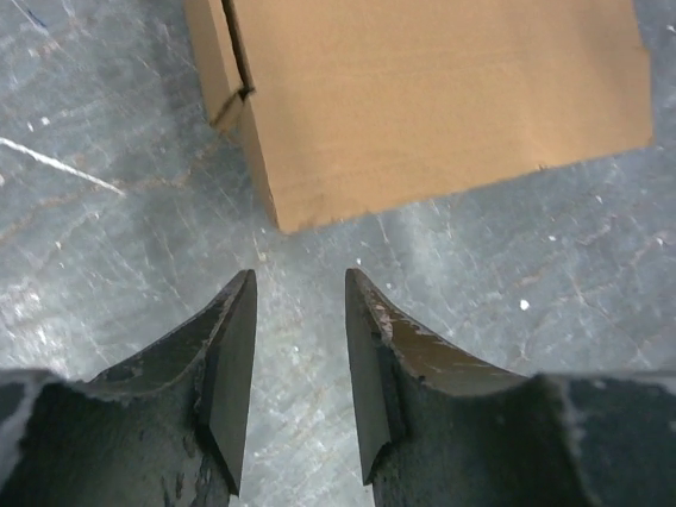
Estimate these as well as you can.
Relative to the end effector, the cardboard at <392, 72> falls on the right.
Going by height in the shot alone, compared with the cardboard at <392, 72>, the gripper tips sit lower.
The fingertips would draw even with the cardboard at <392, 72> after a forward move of 0.110 meters.
